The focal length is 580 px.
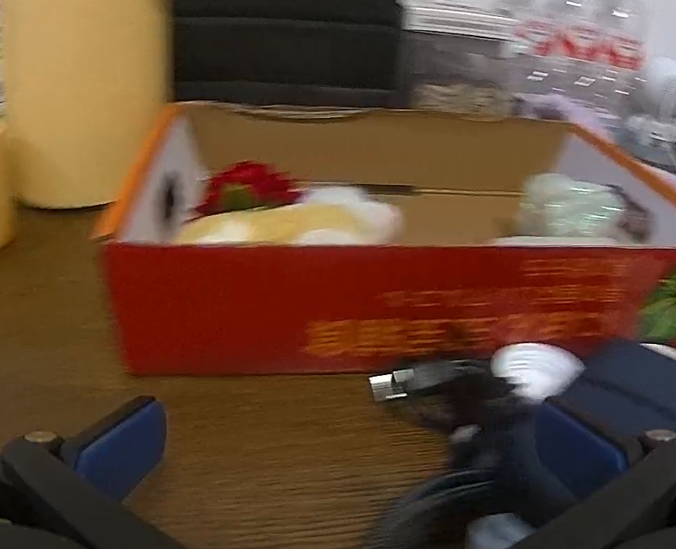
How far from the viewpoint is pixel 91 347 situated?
27.2 centimetres

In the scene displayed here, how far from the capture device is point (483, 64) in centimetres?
51.4

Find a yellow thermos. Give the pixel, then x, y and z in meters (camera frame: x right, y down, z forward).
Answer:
[88,3], at (-0.171, -0.183, 0.338)

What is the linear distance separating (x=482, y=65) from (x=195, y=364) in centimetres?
40.8

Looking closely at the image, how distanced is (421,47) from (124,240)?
0.370 meters

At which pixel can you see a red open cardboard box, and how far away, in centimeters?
(418, 298), 24.7 centimeters

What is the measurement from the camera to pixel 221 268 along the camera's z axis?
22.8 centimetres

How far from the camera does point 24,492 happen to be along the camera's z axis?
0.260 feet

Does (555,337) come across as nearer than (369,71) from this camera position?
Yes

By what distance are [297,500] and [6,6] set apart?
1.233 feet

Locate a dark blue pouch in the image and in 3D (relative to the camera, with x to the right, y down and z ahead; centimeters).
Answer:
(643,393), at (11.8, 4.7, 20.0)

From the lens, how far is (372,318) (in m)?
0.250

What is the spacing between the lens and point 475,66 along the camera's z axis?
0.516m

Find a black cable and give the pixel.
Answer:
(433, 385)

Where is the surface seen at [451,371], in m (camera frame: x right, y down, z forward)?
(0.050, 0.043, 0.253)

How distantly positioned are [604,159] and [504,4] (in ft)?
0.960

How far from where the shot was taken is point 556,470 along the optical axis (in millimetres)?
123

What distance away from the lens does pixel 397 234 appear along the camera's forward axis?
0.403 m

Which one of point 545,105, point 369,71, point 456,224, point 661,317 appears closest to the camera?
point 661,317

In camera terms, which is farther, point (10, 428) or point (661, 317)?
point (661, 317)

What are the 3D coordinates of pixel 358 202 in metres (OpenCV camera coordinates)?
(0.011, -0.040, 0.321)
